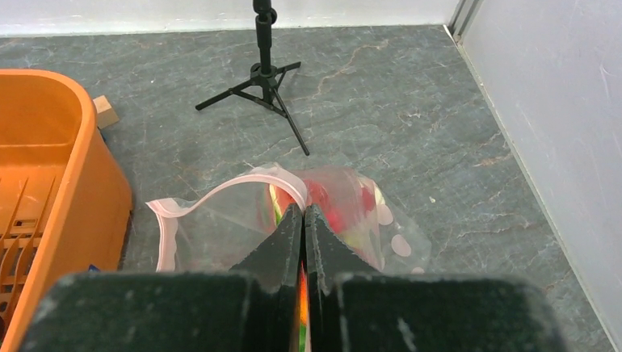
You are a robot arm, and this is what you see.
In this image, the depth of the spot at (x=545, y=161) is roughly 50.8 cm.
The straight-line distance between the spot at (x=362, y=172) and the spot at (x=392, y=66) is 23.0 cm.
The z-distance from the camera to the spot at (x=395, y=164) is 49.9 cm.
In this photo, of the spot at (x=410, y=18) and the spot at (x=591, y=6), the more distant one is the spot at (x=410, y=18).
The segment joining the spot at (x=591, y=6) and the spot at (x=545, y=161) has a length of 20.5 cm.
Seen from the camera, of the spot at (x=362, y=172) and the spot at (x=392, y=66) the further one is the spot at (x=392, y=66).
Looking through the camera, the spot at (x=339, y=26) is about 65.5 cm away.
